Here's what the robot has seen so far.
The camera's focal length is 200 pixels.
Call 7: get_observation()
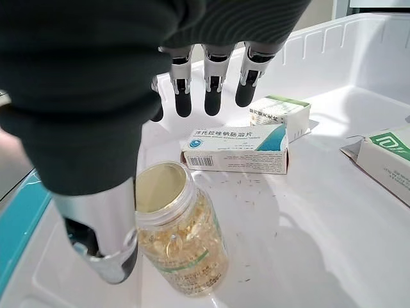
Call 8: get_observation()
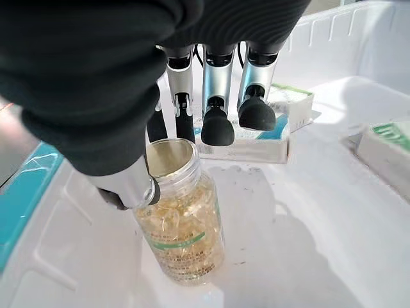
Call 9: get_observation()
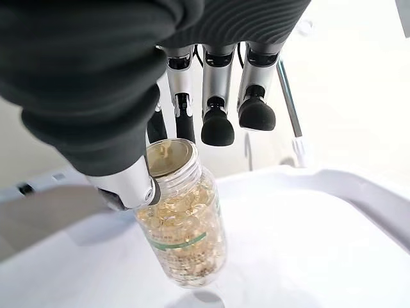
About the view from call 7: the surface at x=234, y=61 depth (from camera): 11.5 inches
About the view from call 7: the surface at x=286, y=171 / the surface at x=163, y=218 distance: 6.5 inches
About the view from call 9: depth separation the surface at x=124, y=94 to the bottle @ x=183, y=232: 2.7 inches
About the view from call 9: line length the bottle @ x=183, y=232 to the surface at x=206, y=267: 1.4 inches
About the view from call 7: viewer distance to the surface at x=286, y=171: 8.9 inches
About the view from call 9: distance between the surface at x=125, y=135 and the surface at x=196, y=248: 3.6 inches
